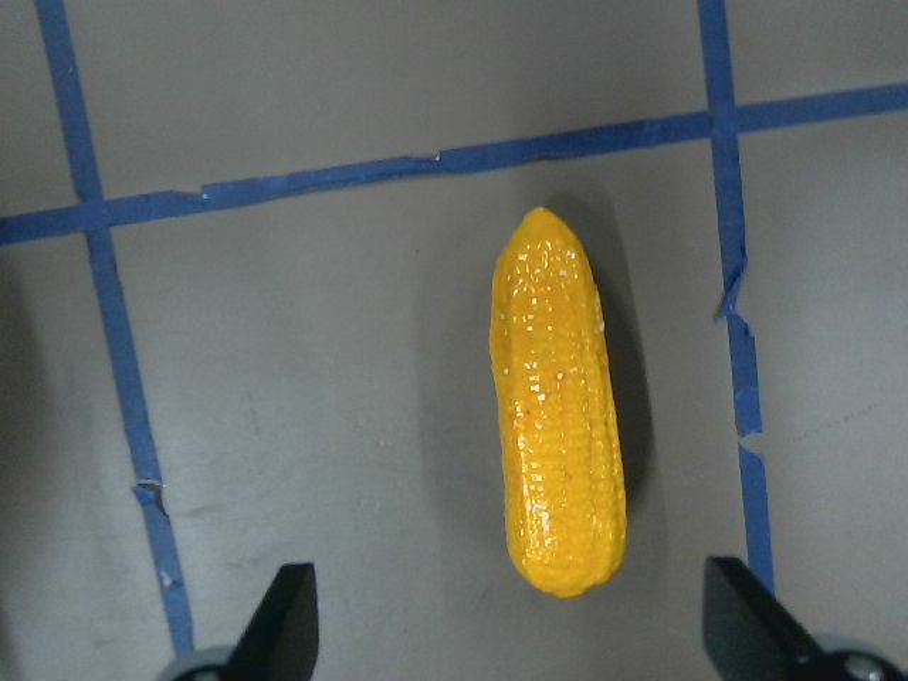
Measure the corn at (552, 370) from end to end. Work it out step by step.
Actual size ≈ 13.3 cm
Endpoints: (538, 209), (573, 594)
Apparent size = √((573 - 538)² + (594 - 209)²) = 387 px
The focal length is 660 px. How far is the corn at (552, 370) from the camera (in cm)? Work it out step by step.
Distance = focal length · actual size / apparent size = 660 · 13.3 / 387 = 22.7 cm
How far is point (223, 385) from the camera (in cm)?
24.9
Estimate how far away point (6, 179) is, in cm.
23.7
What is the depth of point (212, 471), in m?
0.254
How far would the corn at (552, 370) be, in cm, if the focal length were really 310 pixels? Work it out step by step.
Distance = focal length · actual size / apparent size = 310 · 13.3 / 387 = 10.7 cm
